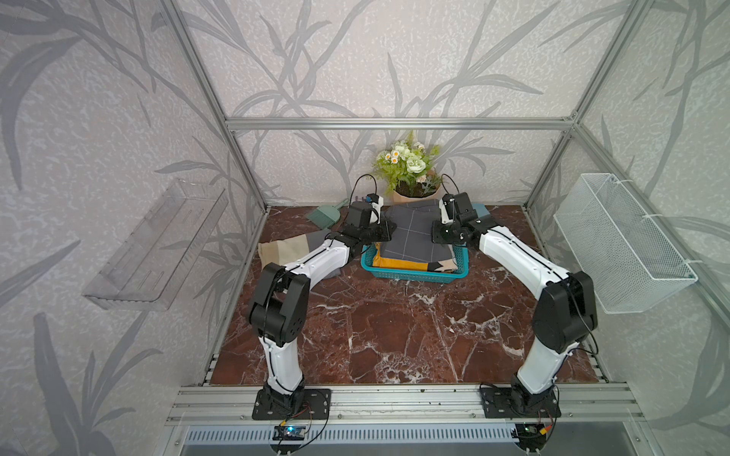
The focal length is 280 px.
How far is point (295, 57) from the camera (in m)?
0.82
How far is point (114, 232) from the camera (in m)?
0.59
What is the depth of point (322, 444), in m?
0.70
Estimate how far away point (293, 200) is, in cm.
125.9
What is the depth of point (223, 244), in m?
1.00
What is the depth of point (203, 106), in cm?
88.0
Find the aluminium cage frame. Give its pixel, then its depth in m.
(720, 289), 0.558 m
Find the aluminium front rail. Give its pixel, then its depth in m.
(189, 404), 0.768 m
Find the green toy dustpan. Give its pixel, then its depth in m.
(324, 217), 1.187 m
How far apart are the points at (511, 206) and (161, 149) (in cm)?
126.2
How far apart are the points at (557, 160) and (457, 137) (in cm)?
39.8
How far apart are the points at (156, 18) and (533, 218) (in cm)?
143.0
